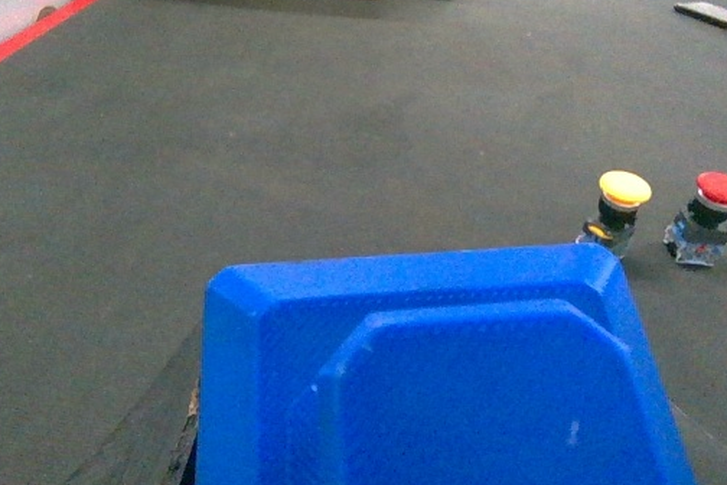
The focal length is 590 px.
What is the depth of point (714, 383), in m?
0.41
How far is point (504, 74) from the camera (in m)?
0.86
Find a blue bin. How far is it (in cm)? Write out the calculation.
Location: (470, 381)
Edge pixels: (202, 378), (658, 378)
Size in pixels = 658 - 202 = 456 px
Physical size: about 5.1 cm
Distance from the camera = focal length * physical size / size in pixels = 590 * 5.1 / 456 = 6.6 cm
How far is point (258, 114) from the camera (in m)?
0.72
